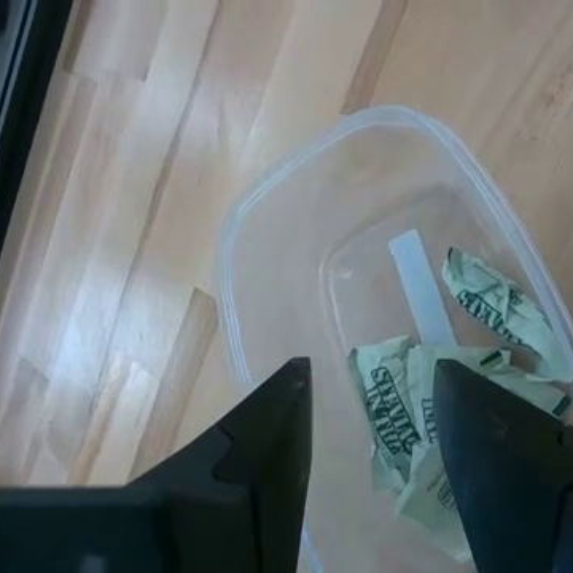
Question for the scene: gripper goes 10 cm ahead in its facing direction — is the green-and-white packet at (487, 293) still beyond it? Write 1 for yes and 0 for no.
Answer: 0
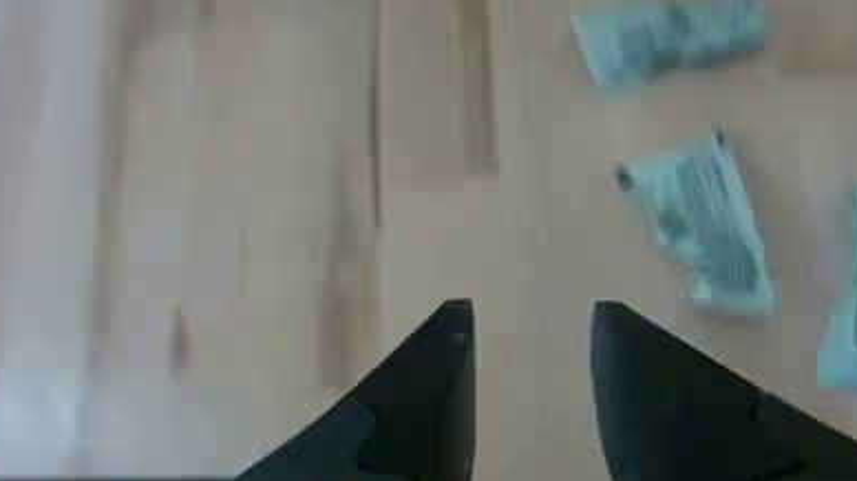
Question for the scene: gripper goes 6.7 cm ahead in its facing direction — is the green-and-white packet at (681, 186) still beyond it? Write 1 for yes and 0 for no.
Answer: 1
